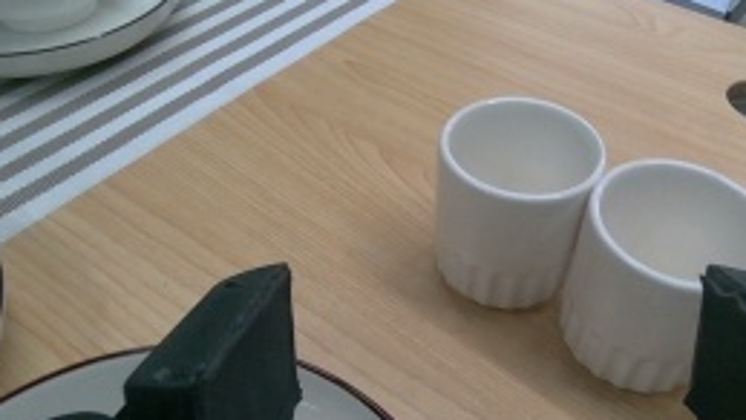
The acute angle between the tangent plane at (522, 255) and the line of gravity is 1 deg.
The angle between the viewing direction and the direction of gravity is 46 deg.
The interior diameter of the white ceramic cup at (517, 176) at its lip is 5.7 cm.
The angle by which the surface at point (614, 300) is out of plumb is 2 deg.
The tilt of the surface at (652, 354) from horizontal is 89 deg.
